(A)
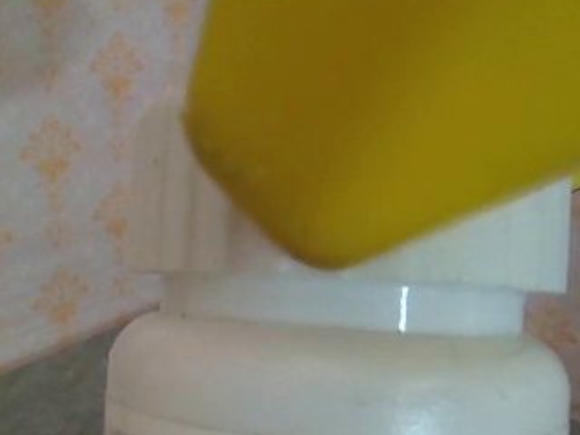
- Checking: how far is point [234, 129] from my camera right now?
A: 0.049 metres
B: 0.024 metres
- A
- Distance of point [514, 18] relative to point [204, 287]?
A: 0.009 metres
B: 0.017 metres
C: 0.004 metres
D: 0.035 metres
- D
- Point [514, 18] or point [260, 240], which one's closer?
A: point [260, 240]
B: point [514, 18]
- B
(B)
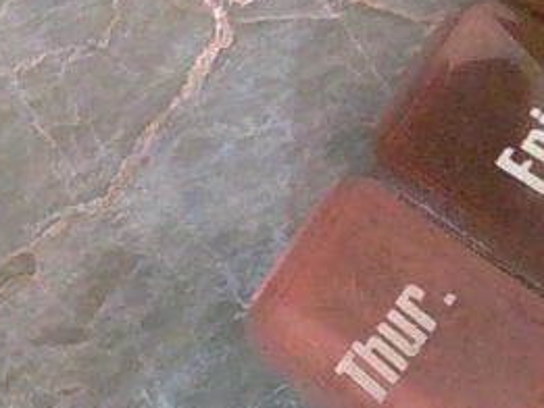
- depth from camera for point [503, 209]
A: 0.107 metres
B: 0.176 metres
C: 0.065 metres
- A
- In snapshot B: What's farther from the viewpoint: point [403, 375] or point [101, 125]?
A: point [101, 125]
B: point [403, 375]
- A
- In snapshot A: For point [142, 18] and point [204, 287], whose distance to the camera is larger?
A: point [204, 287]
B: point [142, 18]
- B
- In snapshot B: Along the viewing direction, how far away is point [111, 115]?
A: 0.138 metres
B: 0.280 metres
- A
